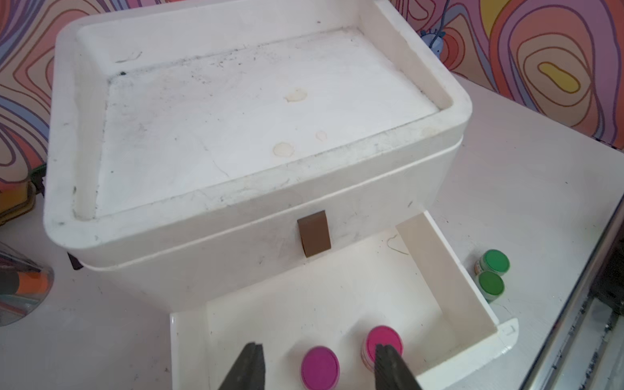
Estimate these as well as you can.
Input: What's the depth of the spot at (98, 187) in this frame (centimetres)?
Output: 18.0 cm, roughly.
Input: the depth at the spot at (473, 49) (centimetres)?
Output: I'd say 69.1 cm.
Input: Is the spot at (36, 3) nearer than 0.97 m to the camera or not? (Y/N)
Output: Y
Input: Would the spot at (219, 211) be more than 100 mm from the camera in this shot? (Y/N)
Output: Y
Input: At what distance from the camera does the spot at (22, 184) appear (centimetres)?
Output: Estimated at 50.2 cm.
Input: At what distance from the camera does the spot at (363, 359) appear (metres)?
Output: Somewhere near 0.245 m.
